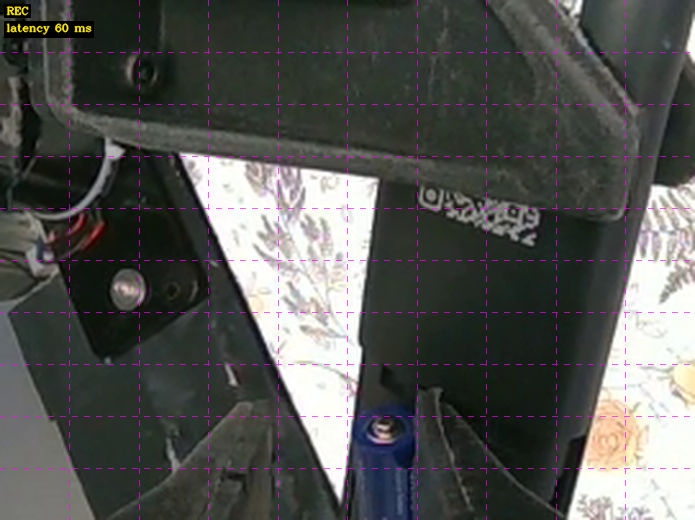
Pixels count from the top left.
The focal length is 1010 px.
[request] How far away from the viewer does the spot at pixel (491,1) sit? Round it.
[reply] Approximately 12 centimetres
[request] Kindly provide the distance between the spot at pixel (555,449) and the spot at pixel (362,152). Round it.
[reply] Approximately 5 centimetres
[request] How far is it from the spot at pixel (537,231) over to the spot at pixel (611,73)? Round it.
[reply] Approximately 2 centimetres
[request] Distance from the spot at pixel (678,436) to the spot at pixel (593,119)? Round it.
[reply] Approximately 29 centimetres
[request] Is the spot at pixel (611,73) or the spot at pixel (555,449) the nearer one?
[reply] The spot at pixel (611,73)
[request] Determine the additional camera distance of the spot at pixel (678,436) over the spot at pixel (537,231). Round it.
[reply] Approximately 24 centimetres
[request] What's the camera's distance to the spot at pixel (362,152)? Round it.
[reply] Approximately 13 centimetres
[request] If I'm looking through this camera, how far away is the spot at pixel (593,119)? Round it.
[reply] Approximately 12 centimetres
